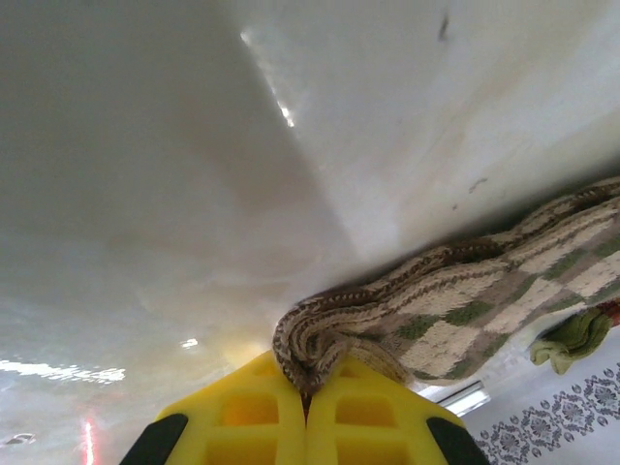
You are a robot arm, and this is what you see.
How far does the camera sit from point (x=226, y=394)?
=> Close to 7.1 centimeters.
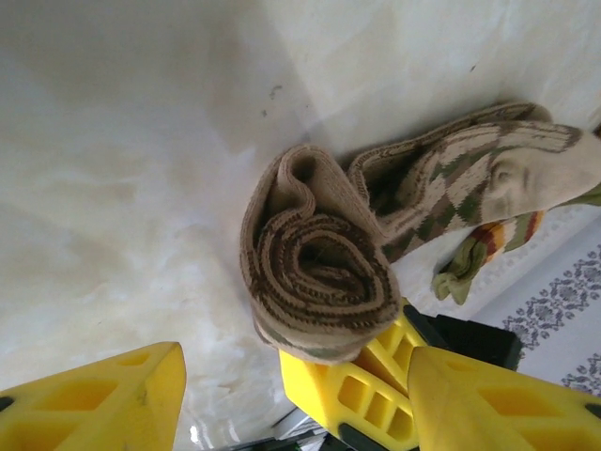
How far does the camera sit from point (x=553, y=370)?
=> Close to 67.2 centimeters.
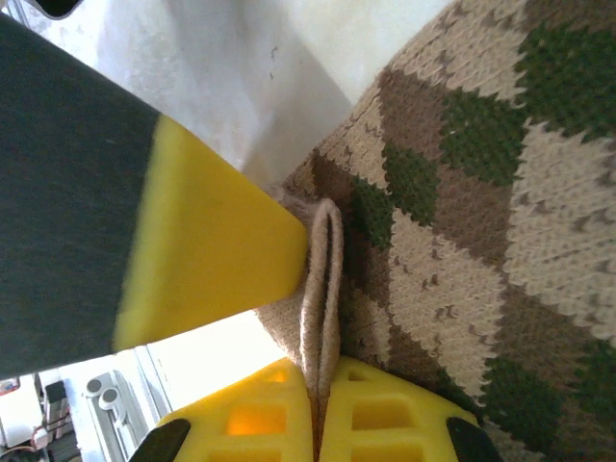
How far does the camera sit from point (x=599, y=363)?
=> Close to 5.0 centimeters.
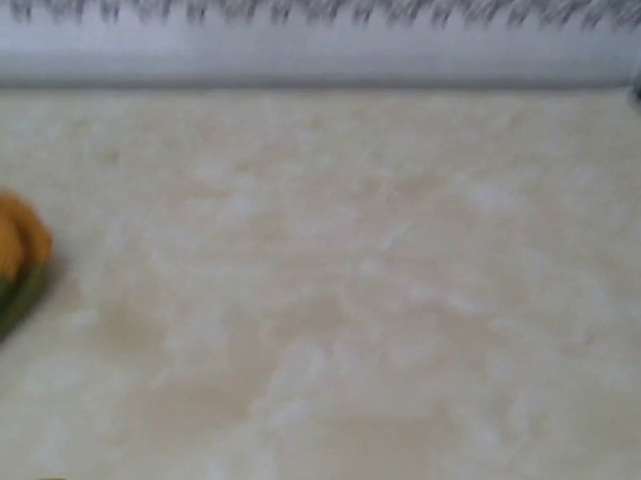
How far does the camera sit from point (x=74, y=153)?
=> Close to 37.7 centimeters.
